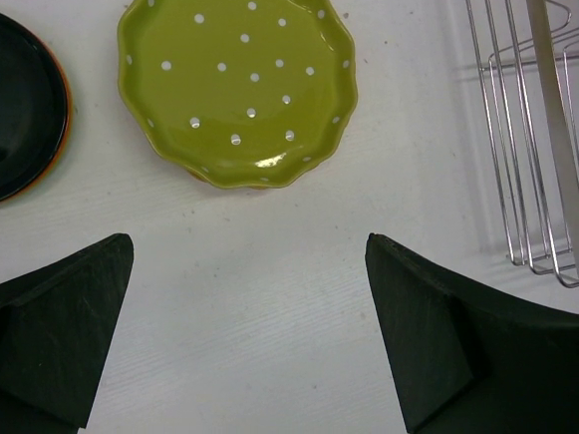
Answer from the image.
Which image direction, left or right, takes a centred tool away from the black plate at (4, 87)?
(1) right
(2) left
(1) right
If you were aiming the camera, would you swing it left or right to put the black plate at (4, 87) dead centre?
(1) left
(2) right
(1) left
